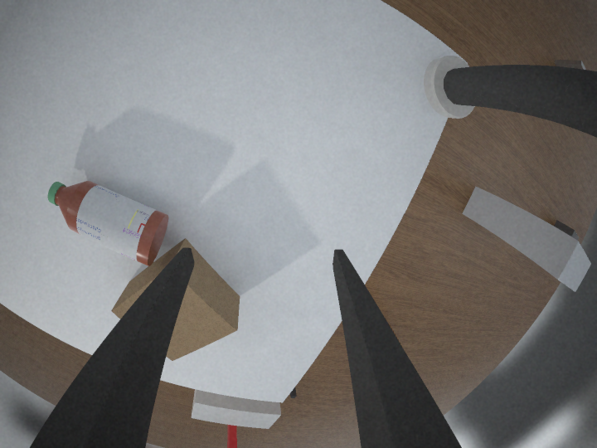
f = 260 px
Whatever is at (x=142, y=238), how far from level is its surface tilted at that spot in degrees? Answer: 25
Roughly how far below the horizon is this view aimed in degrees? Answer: 65
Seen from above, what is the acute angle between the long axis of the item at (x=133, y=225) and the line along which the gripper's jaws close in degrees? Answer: 25
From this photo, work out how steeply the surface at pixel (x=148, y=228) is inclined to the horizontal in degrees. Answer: 48
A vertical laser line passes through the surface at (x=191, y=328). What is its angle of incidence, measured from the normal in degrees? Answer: 0
